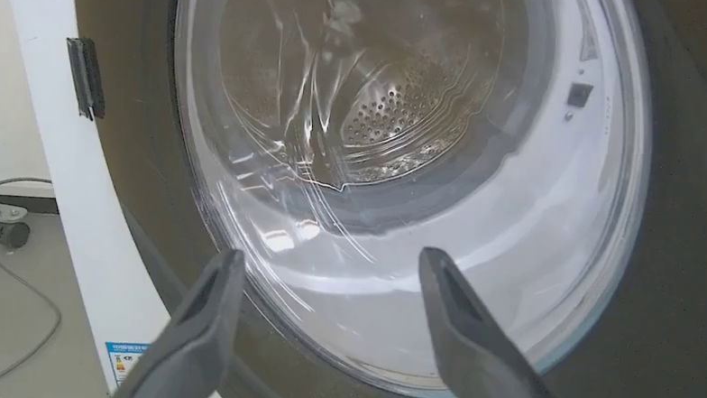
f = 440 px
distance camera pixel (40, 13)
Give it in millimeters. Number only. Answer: 350
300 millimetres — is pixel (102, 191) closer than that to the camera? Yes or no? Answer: no
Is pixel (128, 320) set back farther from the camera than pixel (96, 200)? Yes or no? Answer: yes
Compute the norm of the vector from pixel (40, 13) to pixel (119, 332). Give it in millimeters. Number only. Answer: 354
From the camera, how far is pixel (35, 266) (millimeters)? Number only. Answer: 839
